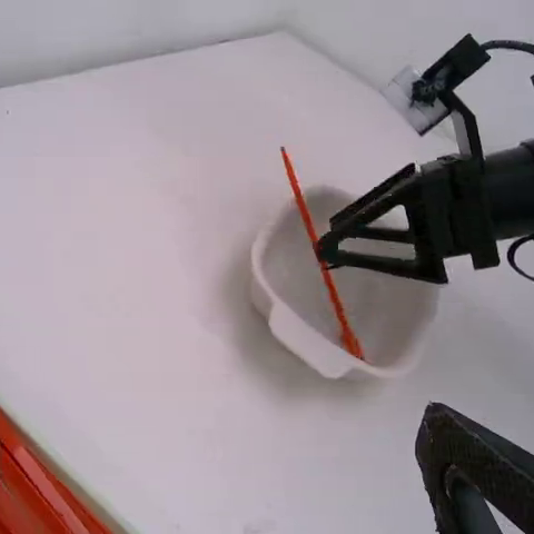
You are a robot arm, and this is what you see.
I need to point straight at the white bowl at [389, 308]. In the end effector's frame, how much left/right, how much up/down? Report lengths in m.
right by 0.163, then down by 0.127

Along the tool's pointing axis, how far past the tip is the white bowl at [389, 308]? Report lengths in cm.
26.1

